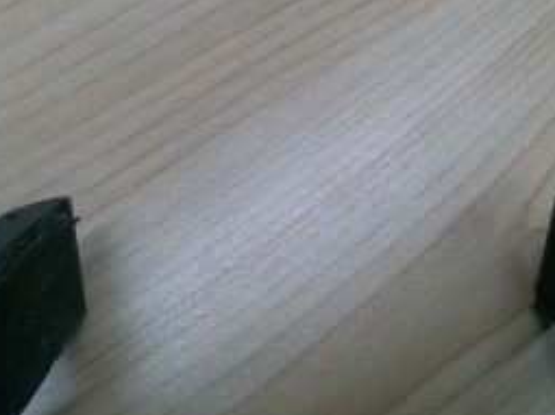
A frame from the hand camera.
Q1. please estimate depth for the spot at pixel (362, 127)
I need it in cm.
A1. 10.9 cm

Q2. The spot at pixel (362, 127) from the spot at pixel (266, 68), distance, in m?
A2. 0.027 m

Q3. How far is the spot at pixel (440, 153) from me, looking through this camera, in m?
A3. 0.108 m

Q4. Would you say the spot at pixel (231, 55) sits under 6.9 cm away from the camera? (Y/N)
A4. N

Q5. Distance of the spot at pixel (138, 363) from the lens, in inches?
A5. 3.6 in

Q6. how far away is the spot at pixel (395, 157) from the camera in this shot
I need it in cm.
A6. 10.7 cm

